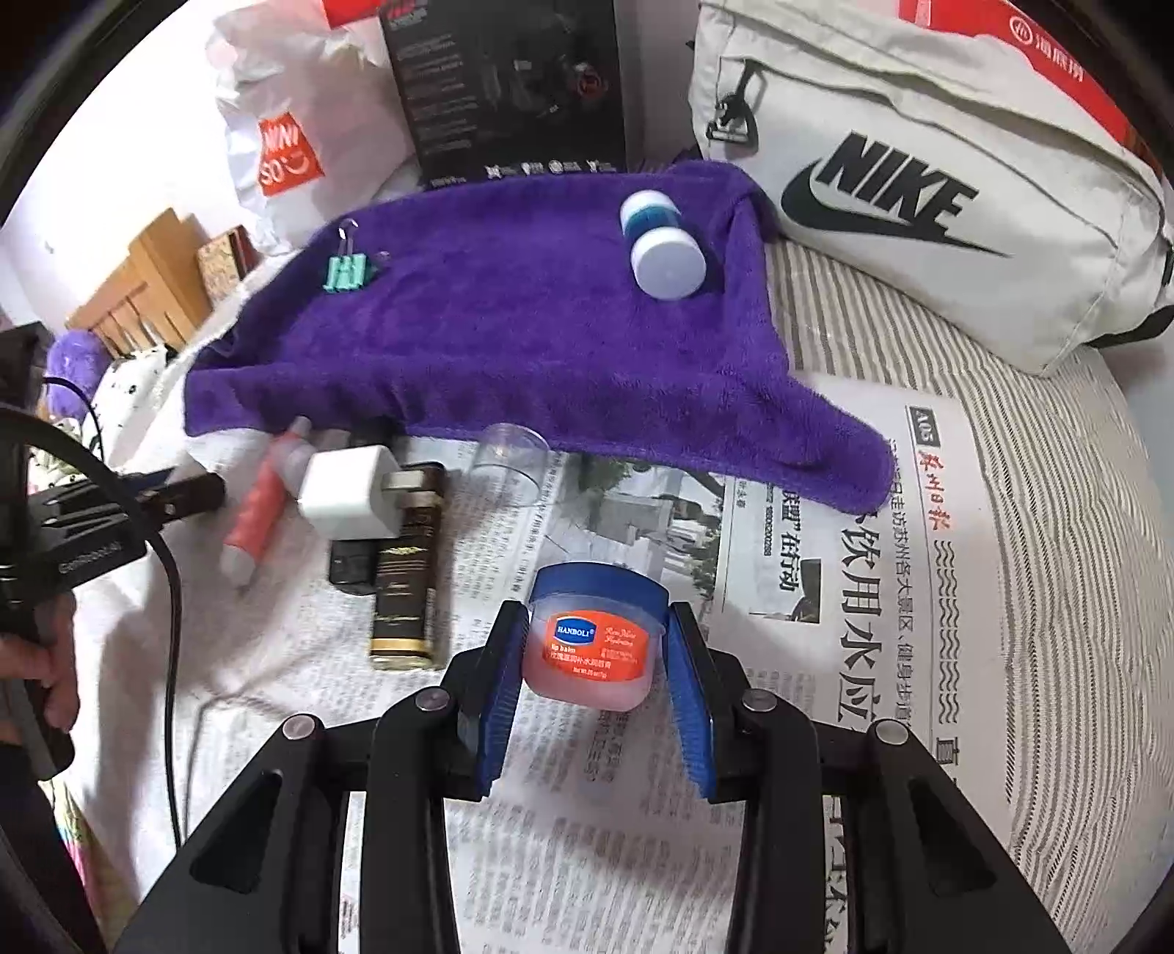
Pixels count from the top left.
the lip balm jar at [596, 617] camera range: 107 millimeters
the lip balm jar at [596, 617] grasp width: 32 millimeters
